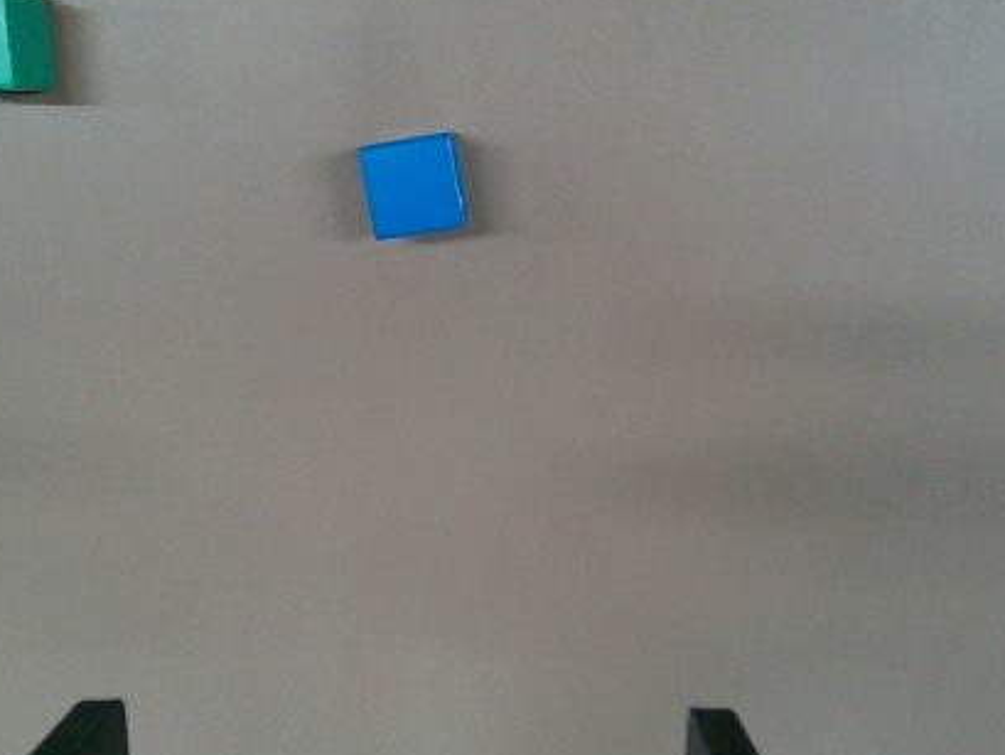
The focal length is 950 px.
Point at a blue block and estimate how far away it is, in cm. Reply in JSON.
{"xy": [411, 175], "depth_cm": 49.9}
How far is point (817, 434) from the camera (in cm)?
58.9
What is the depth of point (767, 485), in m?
0.599
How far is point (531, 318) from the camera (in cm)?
57.0
